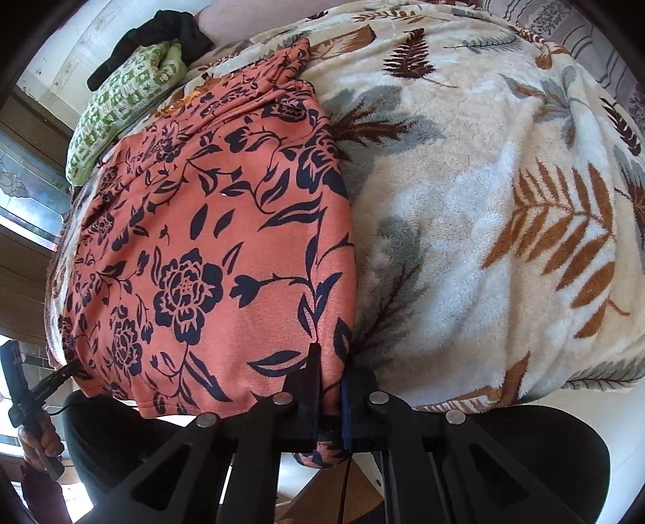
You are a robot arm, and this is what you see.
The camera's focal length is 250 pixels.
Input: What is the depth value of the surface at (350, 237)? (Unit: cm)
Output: 12.0cm.
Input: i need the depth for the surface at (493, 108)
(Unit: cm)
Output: 13.9cm.
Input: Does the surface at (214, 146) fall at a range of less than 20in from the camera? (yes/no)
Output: Yes.
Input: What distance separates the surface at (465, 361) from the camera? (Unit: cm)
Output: 10.8cm.
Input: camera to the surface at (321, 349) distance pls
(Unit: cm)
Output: 10.6cm.
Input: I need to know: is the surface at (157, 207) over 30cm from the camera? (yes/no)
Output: No.
